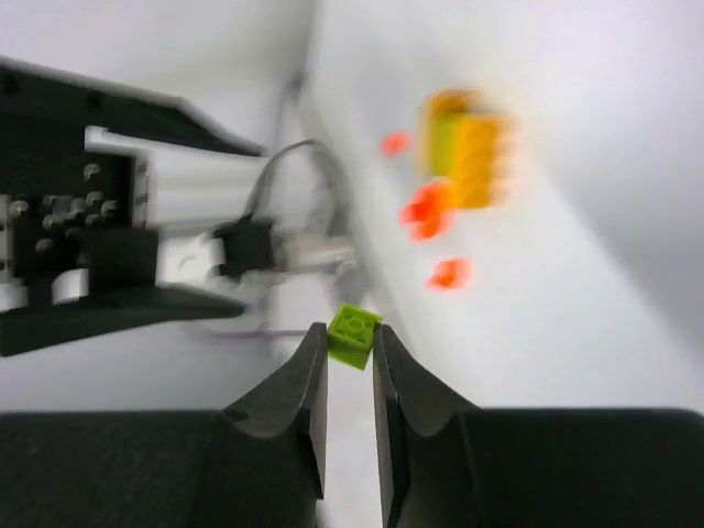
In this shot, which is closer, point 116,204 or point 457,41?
point 116,204

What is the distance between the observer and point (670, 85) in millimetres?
196

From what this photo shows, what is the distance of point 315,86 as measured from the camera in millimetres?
638

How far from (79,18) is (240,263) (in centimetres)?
43.0

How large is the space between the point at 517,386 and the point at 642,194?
0.16 meters

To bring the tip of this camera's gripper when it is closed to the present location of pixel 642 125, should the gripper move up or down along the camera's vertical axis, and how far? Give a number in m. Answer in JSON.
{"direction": "up", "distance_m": 0.092}

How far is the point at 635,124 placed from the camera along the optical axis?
21.3cm

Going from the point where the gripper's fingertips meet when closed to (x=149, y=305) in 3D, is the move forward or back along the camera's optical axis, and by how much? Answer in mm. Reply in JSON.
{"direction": "forward", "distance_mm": 94}

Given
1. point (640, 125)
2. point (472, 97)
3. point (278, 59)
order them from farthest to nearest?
point (278, 59) > point (472, 97) > point (640, 125)

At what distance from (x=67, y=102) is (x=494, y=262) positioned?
27.7cm

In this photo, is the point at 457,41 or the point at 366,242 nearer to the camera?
the point at 457,41

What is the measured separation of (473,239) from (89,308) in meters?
0.26

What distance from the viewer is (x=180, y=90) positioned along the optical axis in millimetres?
724

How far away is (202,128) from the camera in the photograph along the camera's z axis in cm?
23.4

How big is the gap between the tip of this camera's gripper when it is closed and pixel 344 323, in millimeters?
7

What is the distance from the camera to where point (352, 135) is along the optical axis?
1.756 feet

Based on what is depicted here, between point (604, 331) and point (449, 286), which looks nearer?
point (604, 331)

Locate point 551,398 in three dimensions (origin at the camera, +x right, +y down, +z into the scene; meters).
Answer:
(0.127, 0.086, 0.286)

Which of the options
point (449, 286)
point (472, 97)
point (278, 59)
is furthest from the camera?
point (278, 59)

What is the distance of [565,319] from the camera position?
0.878 feet

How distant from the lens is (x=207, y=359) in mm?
1331

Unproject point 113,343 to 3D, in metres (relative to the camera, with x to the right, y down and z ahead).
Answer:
(-0.650, 0.196, 1.133)

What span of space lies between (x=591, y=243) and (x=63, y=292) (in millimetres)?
310

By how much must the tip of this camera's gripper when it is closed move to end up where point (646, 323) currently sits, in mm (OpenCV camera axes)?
(150, 7, 71)

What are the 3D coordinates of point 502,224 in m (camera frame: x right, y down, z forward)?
(0.102, -0.032, 0.311)

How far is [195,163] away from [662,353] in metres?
0.84

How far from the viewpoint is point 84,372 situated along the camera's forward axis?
1169 mm
